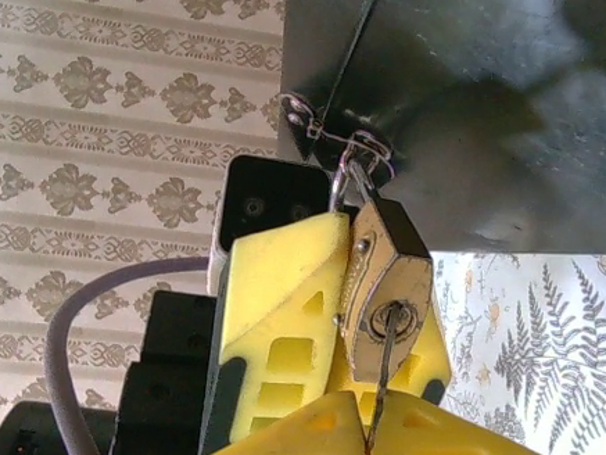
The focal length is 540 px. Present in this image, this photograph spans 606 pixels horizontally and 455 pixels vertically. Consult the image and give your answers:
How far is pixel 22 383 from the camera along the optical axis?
2.456 ft

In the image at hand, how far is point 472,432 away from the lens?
0.073 m

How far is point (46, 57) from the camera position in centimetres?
73.3

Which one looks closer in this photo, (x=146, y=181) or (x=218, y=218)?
(x=218, y=218)

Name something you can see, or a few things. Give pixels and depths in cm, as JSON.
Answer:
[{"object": "padlock", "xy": [384, 279], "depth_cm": 9.9}, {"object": "key", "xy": [382, 372], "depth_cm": 10.0}]

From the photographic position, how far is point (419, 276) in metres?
0.099

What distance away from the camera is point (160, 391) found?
0.169m

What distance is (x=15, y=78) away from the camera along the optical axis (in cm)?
73.3

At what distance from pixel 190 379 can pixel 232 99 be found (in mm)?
618

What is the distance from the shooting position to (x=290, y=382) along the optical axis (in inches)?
4.91

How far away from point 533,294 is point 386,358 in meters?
0.235

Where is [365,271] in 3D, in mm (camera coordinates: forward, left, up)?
(105, -12, -8)

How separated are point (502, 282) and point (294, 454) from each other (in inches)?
12.08

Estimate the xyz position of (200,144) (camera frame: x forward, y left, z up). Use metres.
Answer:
(0.747, 0.137, 0.112)

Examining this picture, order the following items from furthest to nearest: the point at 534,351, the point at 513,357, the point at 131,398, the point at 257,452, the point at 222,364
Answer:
the point at 513,357
the point at 534,351
the point at 131,398
the point at 222,364
the point at 257,452

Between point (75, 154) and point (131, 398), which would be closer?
point (131, 398)

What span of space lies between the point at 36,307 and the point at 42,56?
32.7 cm

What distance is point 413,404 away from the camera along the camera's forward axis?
0.271 ft
